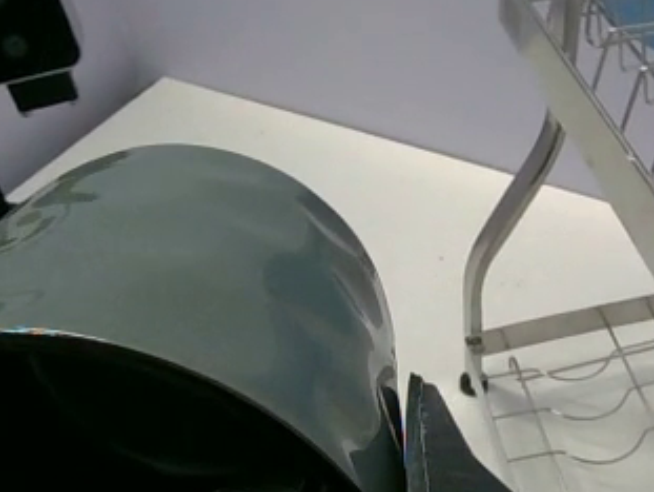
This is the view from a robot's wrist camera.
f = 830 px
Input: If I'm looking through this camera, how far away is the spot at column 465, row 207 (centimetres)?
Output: 84.8 centimetres
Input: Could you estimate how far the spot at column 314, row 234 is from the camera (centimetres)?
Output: 14.5 centimetres
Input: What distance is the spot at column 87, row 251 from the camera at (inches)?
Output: 4.5 inches
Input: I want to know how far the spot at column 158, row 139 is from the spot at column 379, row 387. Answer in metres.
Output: 0.930 metres
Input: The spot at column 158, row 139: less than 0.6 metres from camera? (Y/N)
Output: N
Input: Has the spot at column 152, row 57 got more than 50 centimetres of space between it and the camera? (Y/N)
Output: Y
